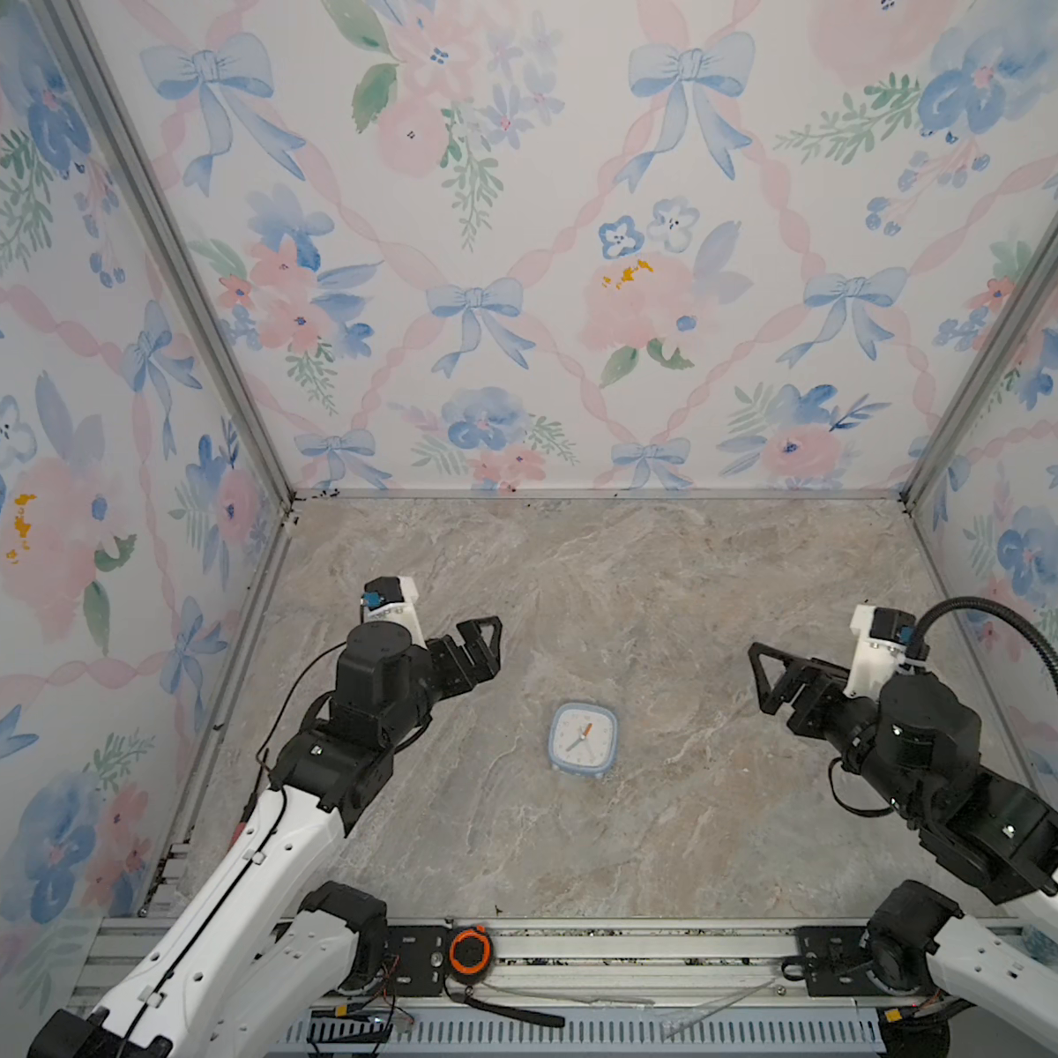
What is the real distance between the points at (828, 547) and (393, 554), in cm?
76.5
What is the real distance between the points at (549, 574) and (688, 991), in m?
0.623
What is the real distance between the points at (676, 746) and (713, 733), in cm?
5.8
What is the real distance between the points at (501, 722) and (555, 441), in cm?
51.5
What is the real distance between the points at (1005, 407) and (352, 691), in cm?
105.7
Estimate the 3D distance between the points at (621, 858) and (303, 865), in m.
0.449
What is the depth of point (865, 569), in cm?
113.2
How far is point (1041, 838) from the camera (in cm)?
50.3
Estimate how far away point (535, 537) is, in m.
1.180
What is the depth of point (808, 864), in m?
0.833
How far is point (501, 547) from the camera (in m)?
1.160
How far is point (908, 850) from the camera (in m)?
0.844
